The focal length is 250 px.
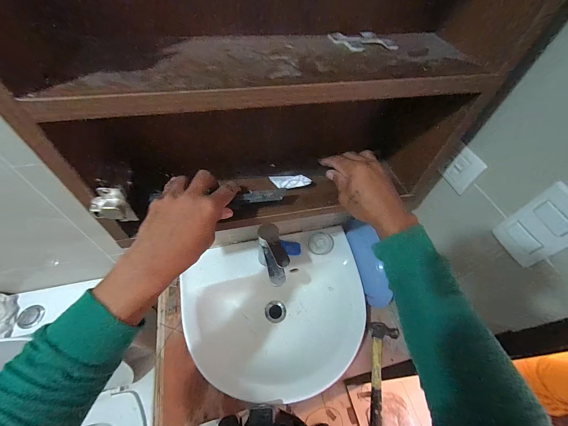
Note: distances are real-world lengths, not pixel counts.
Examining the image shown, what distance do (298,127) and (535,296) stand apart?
43.7cm

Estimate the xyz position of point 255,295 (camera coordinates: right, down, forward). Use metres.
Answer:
(-0.084, 0.246, 0.742)

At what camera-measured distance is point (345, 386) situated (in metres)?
1.154

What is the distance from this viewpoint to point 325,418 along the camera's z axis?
1.082 metres

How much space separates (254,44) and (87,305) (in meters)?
0.327

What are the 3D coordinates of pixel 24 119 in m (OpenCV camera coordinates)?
(-0.213, -0.076, 0.205)

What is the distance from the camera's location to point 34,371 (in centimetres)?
21.2

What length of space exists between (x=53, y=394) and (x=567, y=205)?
56.0cm

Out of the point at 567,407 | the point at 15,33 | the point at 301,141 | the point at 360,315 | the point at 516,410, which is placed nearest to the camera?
the point at 15,33

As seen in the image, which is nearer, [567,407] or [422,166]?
[422,166]

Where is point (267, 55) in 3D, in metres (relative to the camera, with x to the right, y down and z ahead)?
(-0.018, -0.172, 0.273)

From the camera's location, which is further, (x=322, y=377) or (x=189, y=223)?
(x=322, y=377)

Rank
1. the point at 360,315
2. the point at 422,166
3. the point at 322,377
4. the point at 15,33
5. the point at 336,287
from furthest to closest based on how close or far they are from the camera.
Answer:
the point at 336,287, the point at 360,315, the point at 322,377, the point at 422,166, the point at 15,33

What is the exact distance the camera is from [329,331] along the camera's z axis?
64.9cm

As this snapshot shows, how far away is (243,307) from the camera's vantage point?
0.717 m

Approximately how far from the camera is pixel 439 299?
0.296m

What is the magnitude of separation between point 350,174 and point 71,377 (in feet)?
1.236

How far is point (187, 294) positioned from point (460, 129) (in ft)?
2.094

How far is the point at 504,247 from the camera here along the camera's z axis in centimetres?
38.1

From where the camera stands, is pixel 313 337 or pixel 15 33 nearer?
pixel 15 33

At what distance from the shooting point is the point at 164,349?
0.625 m

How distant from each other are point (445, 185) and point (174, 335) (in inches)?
28.17

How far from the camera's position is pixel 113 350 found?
0.243m
